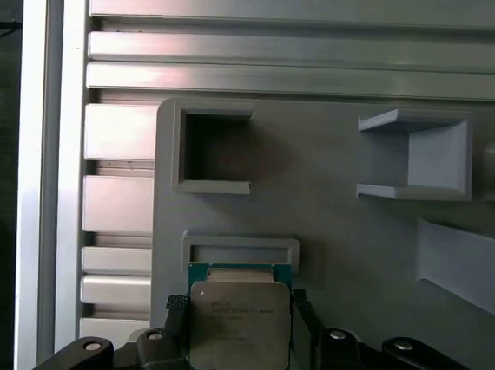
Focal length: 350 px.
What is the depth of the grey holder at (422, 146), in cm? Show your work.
True size ≈ 4.5 cm
Opposite edges: (377, 153), (471, 156)
Apparent size = √((471 − 377)² + (156 − 153)²) = 94 px
Distance = focal length × true size ÷ apparent size = 350 × 4.5 ÷ 94 = 16.8 cm
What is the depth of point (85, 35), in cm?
19.1
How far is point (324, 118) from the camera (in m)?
0.18
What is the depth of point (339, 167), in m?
0.18
